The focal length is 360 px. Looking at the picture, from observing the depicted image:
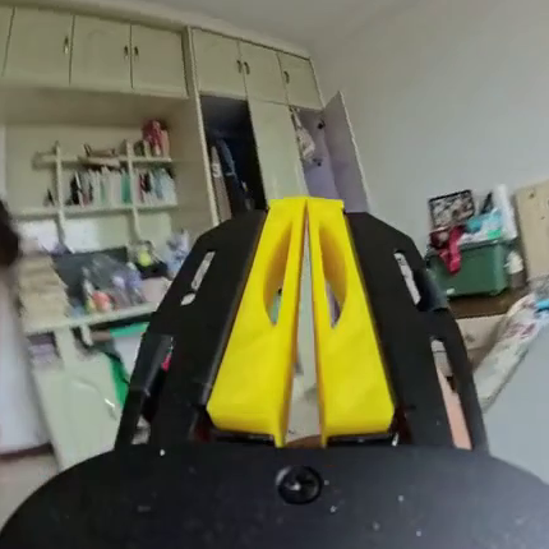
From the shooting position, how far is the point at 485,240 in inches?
105.08

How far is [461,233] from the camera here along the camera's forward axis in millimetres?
2893

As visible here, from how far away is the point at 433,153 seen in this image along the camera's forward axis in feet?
10.729

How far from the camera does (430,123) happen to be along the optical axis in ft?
10.532

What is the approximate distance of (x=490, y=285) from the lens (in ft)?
8.844

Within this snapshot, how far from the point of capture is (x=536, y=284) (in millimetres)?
2466

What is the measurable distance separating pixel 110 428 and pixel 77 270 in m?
1.367

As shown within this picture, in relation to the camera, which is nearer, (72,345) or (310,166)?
(72,345)

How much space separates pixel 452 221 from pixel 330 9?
109.02 inches

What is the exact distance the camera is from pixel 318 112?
411.9 centimetres

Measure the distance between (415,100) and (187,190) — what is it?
257.0 cm

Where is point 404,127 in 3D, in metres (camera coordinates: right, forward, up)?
(1.379, 3.435, 1.541)

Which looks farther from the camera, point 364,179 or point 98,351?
point 364,179

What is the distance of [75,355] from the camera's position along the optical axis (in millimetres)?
2619

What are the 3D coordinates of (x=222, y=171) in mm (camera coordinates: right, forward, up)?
(-516, 3390, 986)

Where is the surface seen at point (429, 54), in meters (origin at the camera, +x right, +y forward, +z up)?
(1.605, 3.029, 2.240)

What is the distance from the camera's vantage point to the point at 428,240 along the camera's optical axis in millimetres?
3293

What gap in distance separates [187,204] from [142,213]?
50.0cm

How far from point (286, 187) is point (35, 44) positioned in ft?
9.129

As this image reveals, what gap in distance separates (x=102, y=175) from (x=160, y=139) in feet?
2.363

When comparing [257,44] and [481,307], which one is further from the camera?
[257,44]
